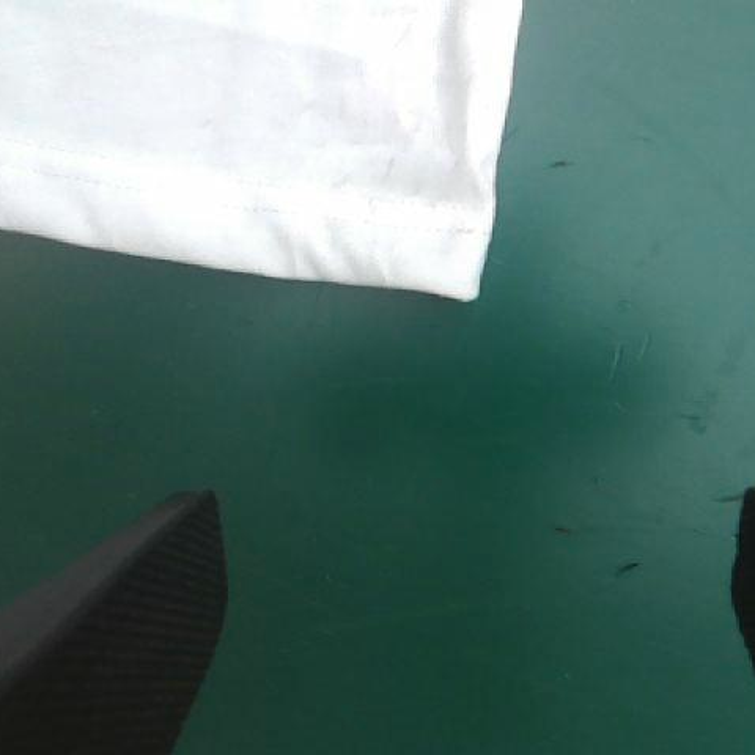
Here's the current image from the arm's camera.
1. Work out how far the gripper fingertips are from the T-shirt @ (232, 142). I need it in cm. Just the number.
11.0
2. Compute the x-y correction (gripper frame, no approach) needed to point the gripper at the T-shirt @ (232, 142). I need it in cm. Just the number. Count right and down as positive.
[-5.5, -5.3]
